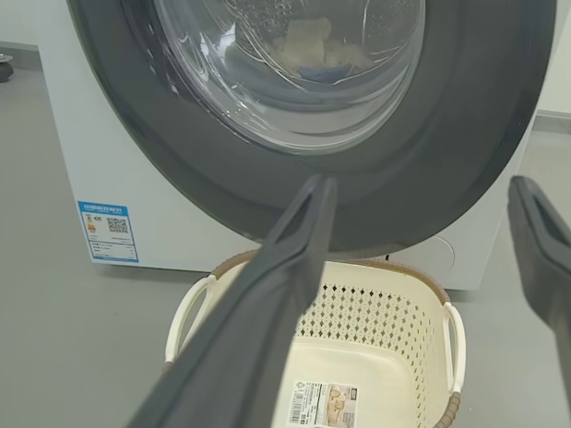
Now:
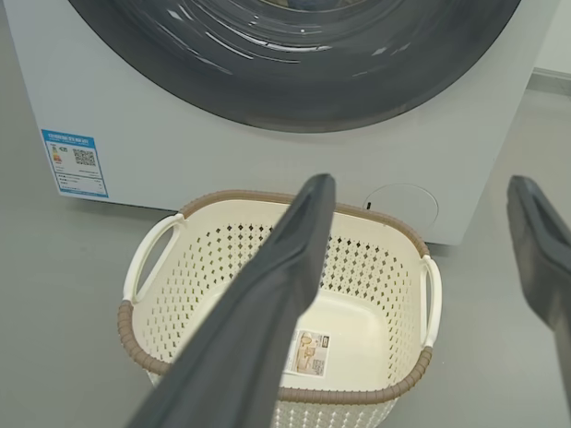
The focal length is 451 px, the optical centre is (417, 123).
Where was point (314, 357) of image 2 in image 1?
[343, 410]
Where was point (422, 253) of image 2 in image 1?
[443, 300]
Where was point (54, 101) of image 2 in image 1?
[91, 174]
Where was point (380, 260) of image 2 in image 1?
[402, 309]
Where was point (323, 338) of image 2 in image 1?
[351, 390]
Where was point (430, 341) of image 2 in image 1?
[457, 387]
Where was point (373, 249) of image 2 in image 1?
[394, 299]
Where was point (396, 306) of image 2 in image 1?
[420, 355]
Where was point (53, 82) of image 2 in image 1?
[91, 157]
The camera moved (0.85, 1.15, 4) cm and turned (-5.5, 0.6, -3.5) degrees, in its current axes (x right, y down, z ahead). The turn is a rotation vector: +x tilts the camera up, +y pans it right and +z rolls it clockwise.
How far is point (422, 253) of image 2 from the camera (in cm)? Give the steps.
In image 1: (443, 300)
Lens distortion: small
With the camera's turn undone = (443, 300) rotated by (5.5, -0.6, 3.5) degrees = (428, 253)
Parallax in x = 428 − 422 = 6 px, too small to triangulate
Depth by eye ≈ 51.6 cm
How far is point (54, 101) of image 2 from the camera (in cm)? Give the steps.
In image 1: (91, 174)
Lens distortion: too large to triangulate
Depth by eye ≈ 52.6 cm
